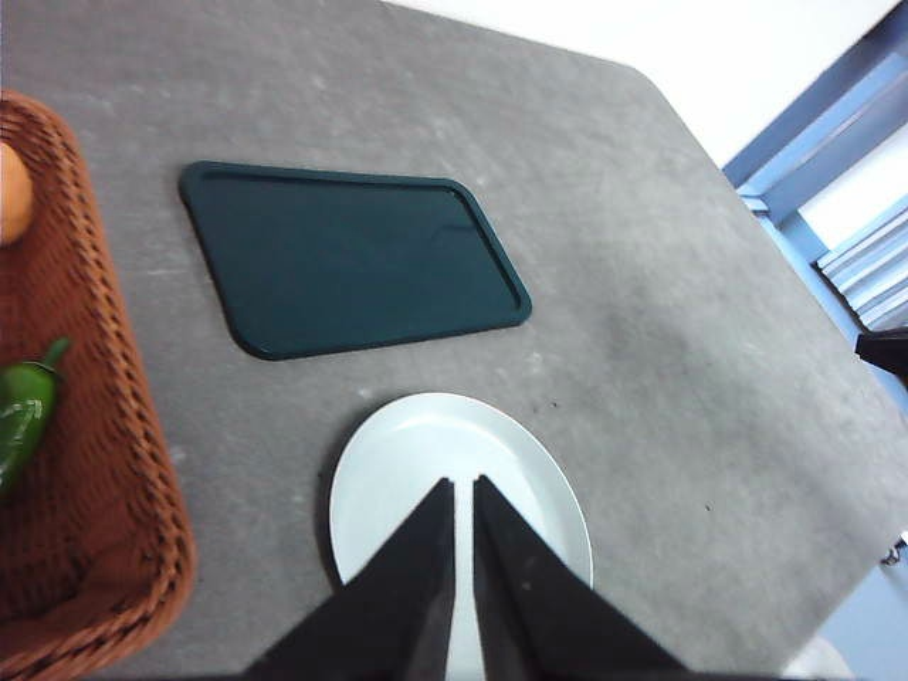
<question>how much the gripper must go left-right, up-down and front-back for touching the wicker basket @ x=95, y=539? I need it in cm. Format: JSON Positive means left and up and forward.</question>
<answer>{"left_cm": 16.5, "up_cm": -11.3, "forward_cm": 13.4}</answer>
<question>Report the horizontal and vertical correction that brings the gripper in line with the orange-yellow fruit @ x=17, y=192. I need it in cm. Format: JSON Use signs: + is left and up.</question>
<answer>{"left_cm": 22.9, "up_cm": 2.7}</answer>
<question>Left of the end effector or right of it, where's the green pepper @ x=26, y=382? Format: JSON</question>
<answer>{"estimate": "left"}</answer>
<question>depth of the orange-yellow fruit @ x=17, y=192
I need it in cm. Format: JSON</question>
<answer>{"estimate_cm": 32.9}</answer>
